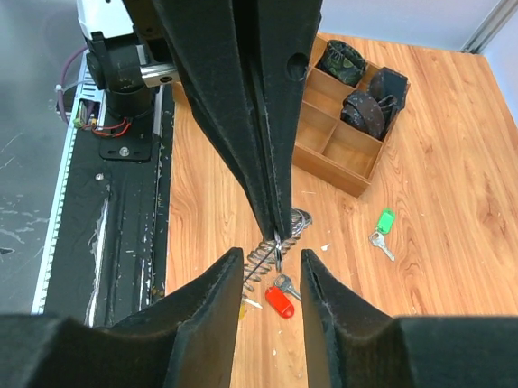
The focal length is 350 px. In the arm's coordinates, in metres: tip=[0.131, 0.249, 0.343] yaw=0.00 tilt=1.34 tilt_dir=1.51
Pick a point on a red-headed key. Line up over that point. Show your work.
Red-headed key: pixel (275, 297)
Where the gripper would land: (214, 343)
Error right in the image: about 0.075 m
Error up in the image: about 0.061 m
Image right, in the arm's axes = (cos(yaw), sin(yaw)) = (cos(0.00), sin(0.00)) = (1.000, 0.000)
Image up, in the arm's axes = (-sin(yaw), cos(yaw)) = (0.000, 1.000)
Move = error right * image right + error up * image up = 0.075 * (1.000, 0.000) + 0.061 * (0.000, 1.000) = (0.075, 0.061) m
Goal = tip + move = (0.131, 0.249) + (0.075, 0.061) = (0.206, 0.310) m
Length of the move = sqrt(0.075^2 + 0.061^2) = 0.097 m
Lined up before the move (within 0.02 m)? 0.097 >= 0.02, so no
